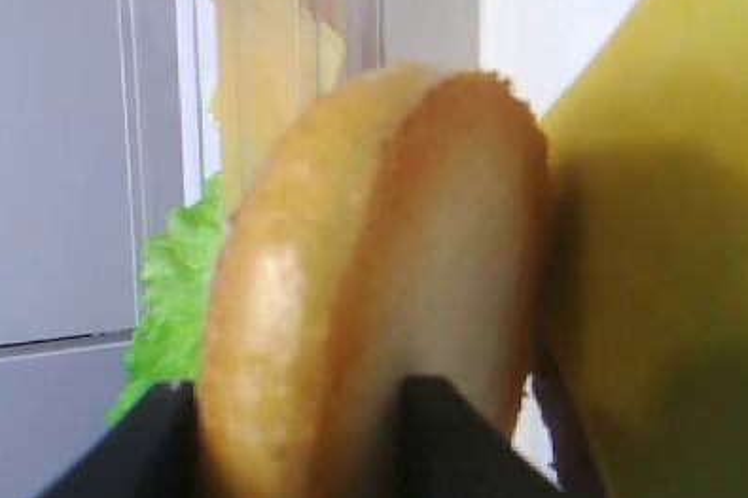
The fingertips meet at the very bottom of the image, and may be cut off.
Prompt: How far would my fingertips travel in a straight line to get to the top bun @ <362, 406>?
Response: 2.0 cm

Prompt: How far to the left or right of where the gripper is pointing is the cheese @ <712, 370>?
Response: Right 5.7 cm

